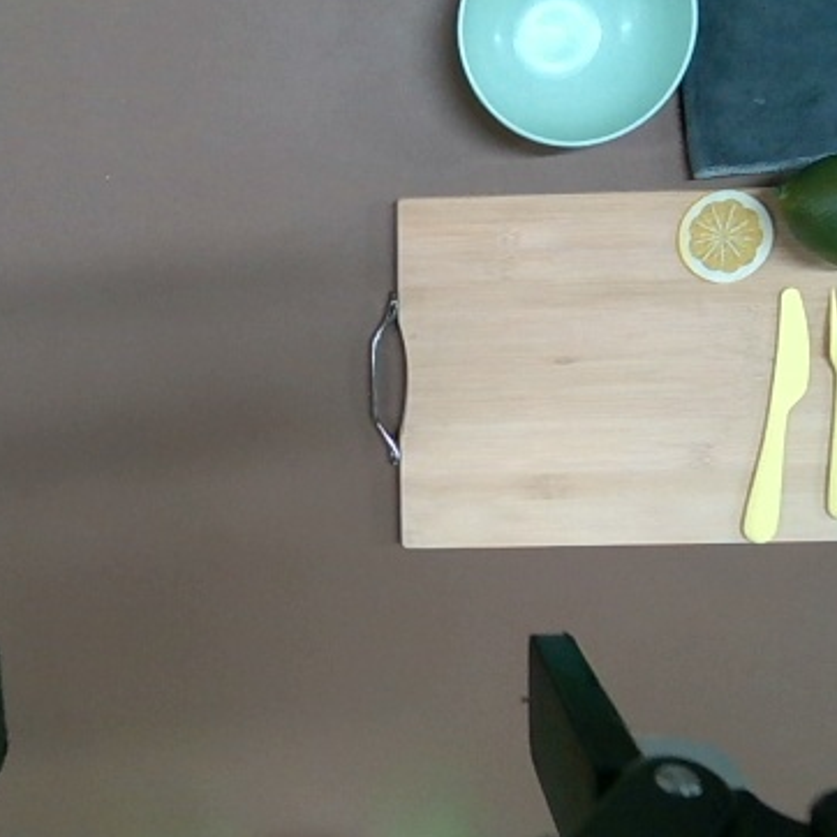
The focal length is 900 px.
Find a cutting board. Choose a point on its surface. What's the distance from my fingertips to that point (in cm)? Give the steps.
Where the fingertips would meet: pixel (267, 650), depth ≈ 16.4 cm
Cutting board: pixel (597, 368), depth ≈ 58.0 cm
Ahead = object depth - fingertip depth = 58.0 - 16.4 = 41.6 cm
Right of the fingertips ≈ 18.7 cm
Down from the fingertips ≈ -3.1 cm
Distance = √(ahead² + right² + down²) = √(41.6² + 18.7² + (-3.1)²) = 45.7 cm
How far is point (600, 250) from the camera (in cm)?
56.5
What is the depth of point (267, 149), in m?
0.565
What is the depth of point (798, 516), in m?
0.596
